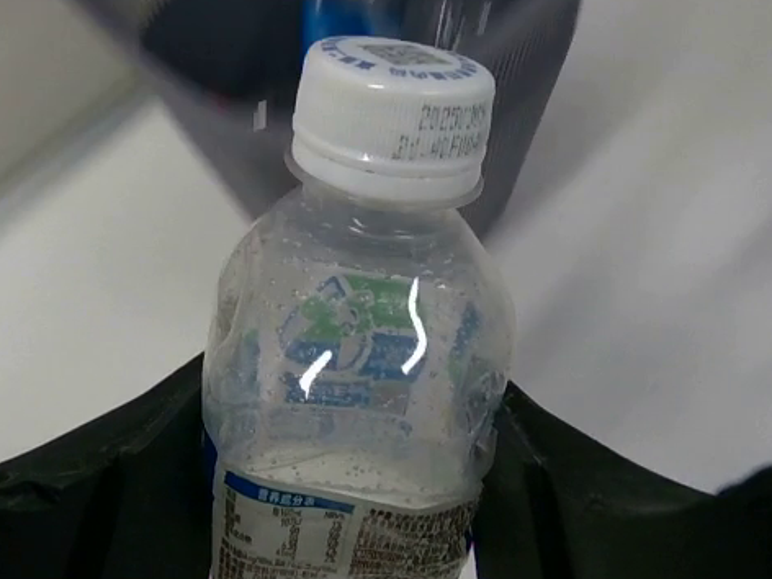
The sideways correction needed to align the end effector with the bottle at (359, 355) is 0.4 centimetres to the right.
